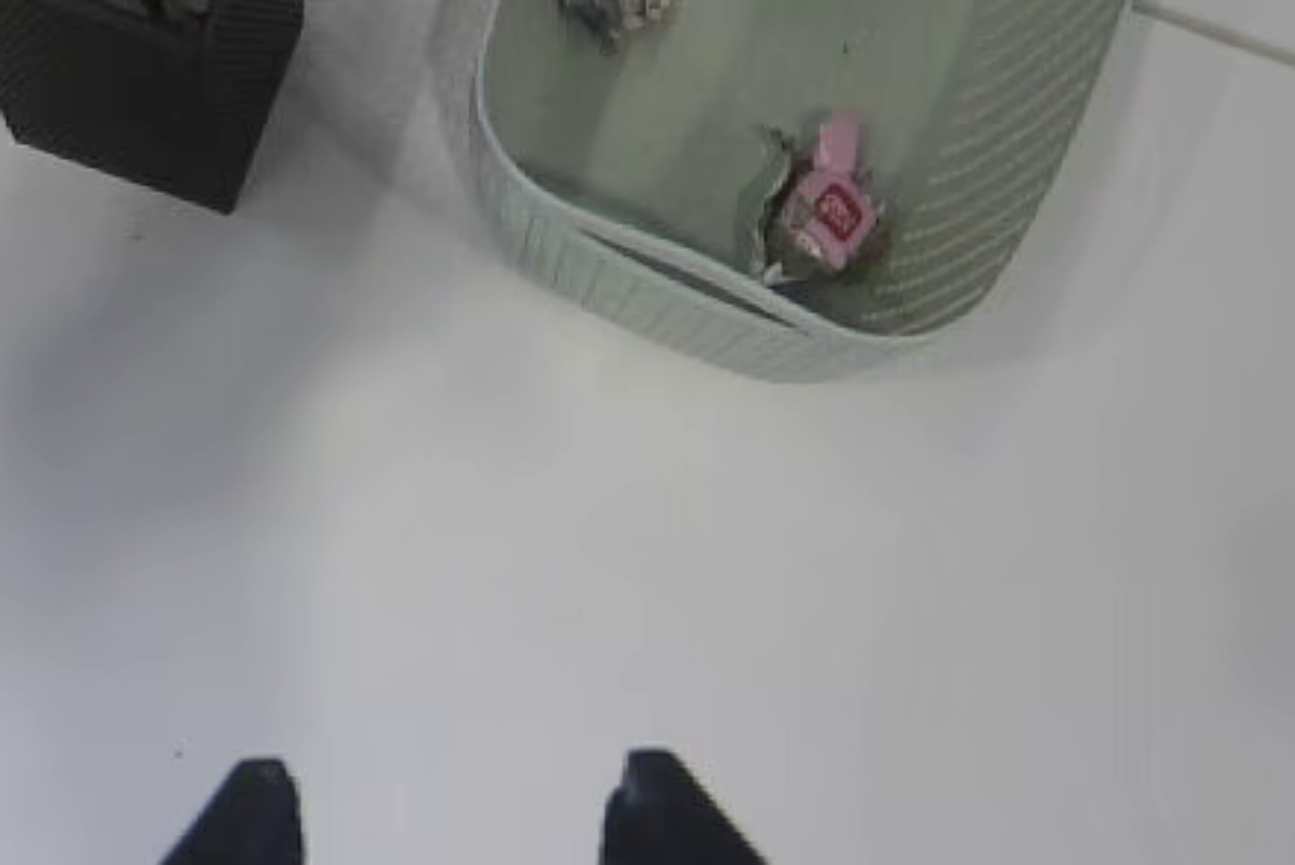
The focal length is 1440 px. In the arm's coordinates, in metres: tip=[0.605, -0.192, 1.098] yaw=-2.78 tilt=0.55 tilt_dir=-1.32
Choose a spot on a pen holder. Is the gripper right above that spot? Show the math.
Pen holder: at (148, 104)
Spot straight below the gripper: (355, 702)
Error right in the picture: about -0.057 m
Error up in the picture: about 0.161 m
Picture right, in the arm's axes = (cos(yaw), sin(yaw)) = (cos(-2.78), sin(-2.78)) = (-0.935, -0.354)
Picture up, in the arm's axes = (-sin(yaw), cos(yaw)) = (0.354, -0.935)
Move = error right * picture right + error up * picture up = -0.057 * (-0.935, -0.354) + 0.161 * (0.354, -0.935) = (0.110, -0.130) m
Goal = tip + move = (0.605, -0.192) + (0.110, -0.130) = (0.715, -0.322) m
Distance to move = sqrt(0.110^2 + (-0.130)^2) = 0.170 m
Lined up (within 0.02 m)? 0.170 >= 0.02, so no
